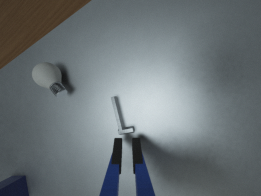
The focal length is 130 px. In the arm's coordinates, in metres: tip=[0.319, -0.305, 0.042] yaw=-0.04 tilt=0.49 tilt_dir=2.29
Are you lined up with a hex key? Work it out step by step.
Hex key: at (119, 118)
Spot straight below the gripper: (131, 138)
Offset right in the image: about -0.011 m
Offset up in the image: about 0.021 m
Image right, in the arm's axes = (cos(yaw), sin(yaw)) = (cos(-0.04), sin(-0.04)) = (0.999, -0.040)
Image up, in the arm's axes = (-sin(yaw), cos(yaw)) = (0.040, 0.999)
Move = offset right * image right + offset up * image up = -0.011 * (0.999, -0.040) + 0.021 * (0.040, 0.999) = (-0.010, 0.021) m
New position = tip + move = (0.319, -0.305) + (-0.010, 0.021) = (0.309, -0.284) m
Length of the move = sqrt((-0.010)^2 + 0.021^2) = 0.023 m
Lined up (within 0.02 m)? 0.023 >= 0.02, so no
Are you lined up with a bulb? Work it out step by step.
Bulb: at (49, 78)
Spot straight below the gripper: (131, 138)
Offset right in the image: about -0.088 m
Offset up in the image: about 0.065 m
Image right, in the arm's axes = (cos(yaw), sin(yaw)) = (cos(-0.04), sin(-0.04)) = (0.999, -0.040)
Image up, in the arm's axes = (-sin(yaw), cos(yaw)) = (0.040, 0.999)
Move = offset right * image right + offset up * image up = -0.088 * (0.999, -0.040) + 0.065 * (0.040, 0.999) = (-0.085, 0.068) m
New position = tip + move = (0.319, -0.305) + (-0.085, 0.068) = (0.234, -0.237) m
Length of the move = sqrt((-0.085)^2 + 0.068^2) = 0.109 m
Lined up (within 0.02 m)? 0.109 >= 0.02, so no
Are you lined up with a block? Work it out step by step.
Block: at (14, 186)
Spot straight below the gripper: (131, 138)
Offset right in the image: about -0.168 m
Offset up in the image: about -0.083 m
Image right, in the arm's axes = (cos(yaw), sin(yaw)) = (cos(-0.04), sin(-0.04)) = (0.999, -0.040)
Image up, in the arm's axes = (-sin(yaw), cos(yaw)) = (0.040, 0.999)
Move = offset right * image right + offset up * image up = -0.168 * (0.999, -0.040) + (-0.083) * (0.040, 0.999) = (-0.171, -0.076) m
New position = tip + move = (0.319, -0.305) + (-0.171, -0.076) = (0.148, -0.381) m
Length of the move = sqrt((-0.171)^2 + (-0.076)^2) = 0.187 m
Lined up (within 0.02 m)? 0.187 >= 0.02, so no
